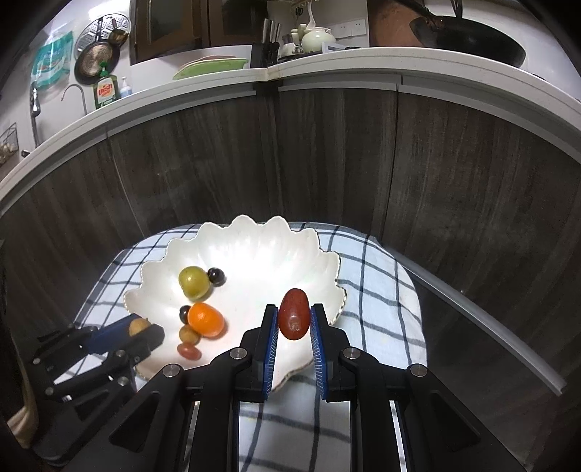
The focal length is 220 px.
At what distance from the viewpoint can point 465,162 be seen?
0.768 ft

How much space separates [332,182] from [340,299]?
353 millimetres

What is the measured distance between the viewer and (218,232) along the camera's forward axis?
1.161 ft

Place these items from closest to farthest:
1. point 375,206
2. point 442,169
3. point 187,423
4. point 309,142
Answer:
point 187,423, point 442,169, point 375,206, point 309,142

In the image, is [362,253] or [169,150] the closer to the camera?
[362,253]

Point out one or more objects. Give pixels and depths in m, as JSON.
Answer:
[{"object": "white scalloped bowl", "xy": [254, 251], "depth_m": 0.352}, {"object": "reddish-brown oval fruit", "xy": [293, 320], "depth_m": 0.110}, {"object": "green fruit", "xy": [194, 282], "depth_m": 0.286}, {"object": "white worktop", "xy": [327, 69], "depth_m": 0.322}]

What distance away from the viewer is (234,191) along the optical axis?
24.22 inches

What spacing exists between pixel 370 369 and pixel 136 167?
578 millimetres

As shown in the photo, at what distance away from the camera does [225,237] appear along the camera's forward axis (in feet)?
1.166

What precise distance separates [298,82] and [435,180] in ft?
1.233

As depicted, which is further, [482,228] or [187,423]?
[482,228]

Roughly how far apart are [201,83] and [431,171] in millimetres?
516

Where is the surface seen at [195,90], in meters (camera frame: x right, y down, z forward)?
(-0.226, -0.369, 0.385)

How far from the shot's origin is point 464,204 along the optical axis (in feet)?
0.870

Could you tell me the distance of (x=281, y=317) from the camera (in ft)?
0.374

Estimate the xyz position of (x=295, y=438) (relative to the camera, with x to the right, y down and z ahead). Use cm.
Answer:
(0.2, 18.6, 16.2)

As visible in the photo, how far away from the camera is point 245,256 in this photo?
0.353 m

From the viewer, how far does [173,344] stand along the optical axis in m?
0.243
